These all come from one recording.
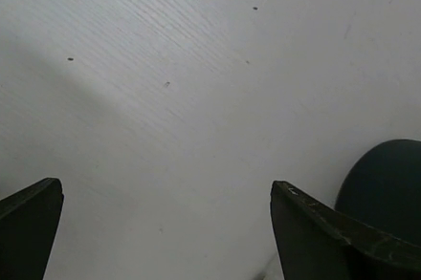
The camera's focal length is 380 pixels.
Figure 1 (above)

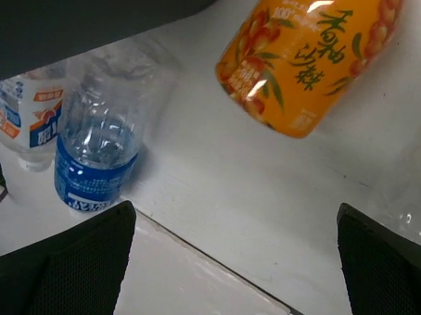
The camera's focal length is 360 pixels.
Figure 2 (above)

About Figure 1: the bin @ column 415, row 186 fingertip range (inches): 11
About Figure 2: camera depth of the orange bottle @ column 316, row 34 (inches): 6
